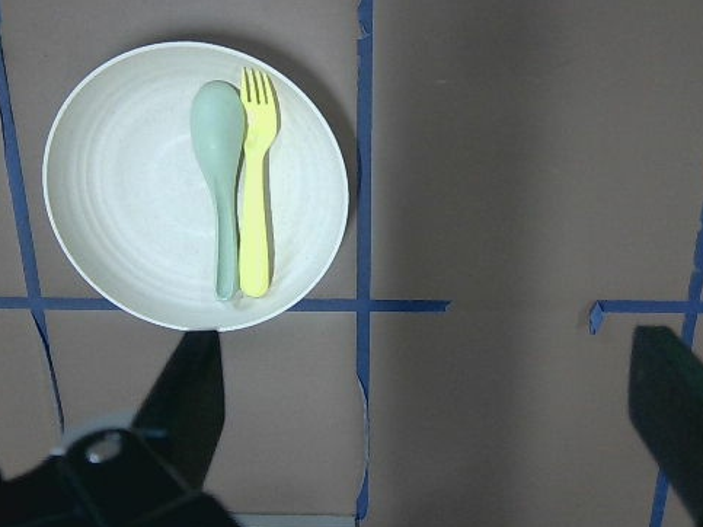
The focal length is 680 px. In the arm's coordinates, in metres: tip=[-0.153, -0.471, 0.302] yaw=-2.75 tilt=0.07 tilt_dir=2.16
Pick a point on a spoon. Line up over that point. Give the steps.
Spoon: pixel (219, 169)
Where the gripper would land: (395, 112)
Error right in the image ≈ -0.118 m
Error up in the image ≈ -0.034 m
Image right, in the arm's axes = (cos(yaw), sin(yaw)) = (cos(-2.75), sin(-2.75)) = (-0.924, -0.382)
Image up, in the arm's axes = (-sin(yaw), cos(yaw)) = (0.382, -0.924)
Move = error right · image right + error up · image up = -0.118 · (-0.924, -0.382) + (-0.034) · (0.382, -0.924) = (0.096, 0.076) m
Target = tip + move = (-0.153, -0.471) + (0.096, 0.076) = (-0.057, -0.395) m
Length of the move = √(0.096² + 0.076²) = 0.122 m
Lined up before moving (within 0.02 m)? 0.122 ≥ 0.02, so no
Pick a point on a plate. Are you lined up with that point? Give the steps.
Plate: pixel (133, 200)
Where the gripper would land: (395, 112)
Error right in the image ≈ -0.184 m
Error up in the image ≈ -0.058 m
Image right, in the arm's axes = (cos(yaw), sin(yaw)) = (cos(-2.75), sin(-2.75)) = (-0.924, -0.382)
Image up, in the arm's axes = (-sin(yaw), cos(yaw)) = (0.382, -0.924)
Move = error right · image right + error up · image up = -0.184 · (-0.924, -0.382) + (-0.058) · (0.382, -0.924) = (0.148, 0.124) m
Target = tip + move = (-0.153, -0.471) + (0.148, 0.124) = (-0.005, -0.347) m
Length of the move = √(0.148² + 0.124²) = 0.193 m
Lined up (within 0.02 m)? 0.193 ≥ 0.02, so no
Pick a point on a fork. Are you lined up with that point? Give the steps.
Fork: pixel (256, 200)
Where the gripper would land: (395, 112)
Error right in the image ≈ -0.095 m
Error up in the image ≈ -0.056 m
Image right, in the arm's axes = (cos(yaw), sin(yaw)) = (cos(-2.75), sin(-2.75)) = (-0.924, -0.382)
Image up, in the arm's axes = (-sin(yaw), cos(yaw)) = (0.382, -0.924)
Move = error right · image right + error up · image up = -0.095 · (-0.924, -0.382) + (-0.056) · (0.382, -0.924) = (0.066, 0.088) m
Target = tip + move = (-0.153, -0.471) + (0.066, 0.088) = (-0.087, -0.383) m
Length of the move = √(0.066² + 0.088²) = 0.110 m
Lined up (within 0.02 m)? 0.110 ≥ 0.02, so no
